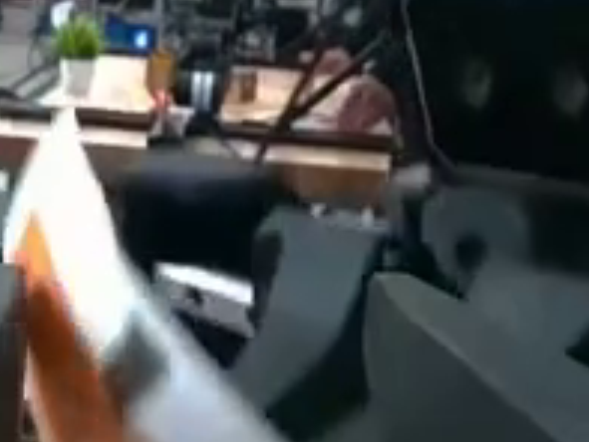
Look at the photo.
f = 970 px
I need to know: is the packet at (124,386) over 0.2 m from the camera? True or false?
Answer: False
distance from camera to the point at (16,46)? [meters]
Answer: 5.600 m
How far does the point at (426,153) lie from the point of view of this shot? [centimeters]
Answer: 20.5 cm
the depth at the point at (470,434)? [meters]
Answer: 0.088 m
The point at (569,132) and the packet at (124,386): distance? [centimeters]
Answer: 11.1 cm
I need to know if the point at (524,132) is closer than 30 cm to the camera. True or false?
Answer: True
